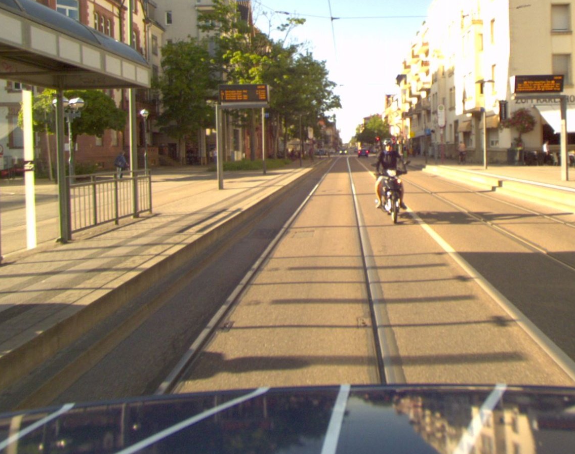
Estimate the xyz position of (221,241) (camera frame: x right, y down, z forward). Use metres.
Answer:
(-1.00, 0.19, 7.81)

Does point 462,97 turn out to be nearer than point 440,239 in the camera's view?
No

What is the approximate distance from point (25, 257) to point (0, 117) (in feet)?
104

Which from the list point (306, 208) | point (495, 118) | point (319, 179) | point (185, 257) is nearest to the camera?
point (185, 257)

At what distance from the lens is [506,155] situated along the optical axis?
29.1 meters

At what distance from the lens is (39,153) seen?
1300 inches

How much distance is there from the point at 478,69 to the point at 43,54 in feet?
113

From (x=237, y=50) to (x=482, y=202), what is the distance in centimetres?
2269

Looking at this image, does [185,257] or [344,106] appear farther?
[344,106]

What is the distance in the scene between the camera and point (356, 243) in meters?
8.02

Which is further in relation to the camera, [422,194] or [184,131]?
[184,131]

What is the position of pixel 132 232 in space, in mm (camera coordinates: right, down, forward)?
(-2648, 41, 8649)

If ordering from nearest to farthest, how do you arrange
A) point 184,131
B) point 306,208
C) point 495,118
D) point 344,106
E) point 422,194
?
1. point 306,208
2. point 422,194
3. point 495,118
4. point 184,131
5. point 344,106

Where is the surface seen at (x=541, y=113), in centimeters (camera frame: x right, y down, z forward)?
(1667, -730, 2751)

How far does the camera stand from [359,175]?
25339mm

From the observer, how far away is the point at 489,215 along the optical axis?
1012 centimetres

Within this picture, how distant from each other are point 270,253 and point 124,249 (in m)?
2.13

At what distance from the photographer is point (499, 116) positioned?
1184 inches

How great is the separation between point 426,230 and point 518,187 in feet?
19.3

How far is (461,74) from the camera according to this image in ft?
130

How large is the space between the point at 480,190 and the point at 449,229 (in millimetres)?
7487

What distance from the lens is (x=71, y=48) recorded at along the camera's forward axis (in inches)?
198

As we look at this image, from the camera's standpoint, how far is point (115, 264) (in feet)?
20.1
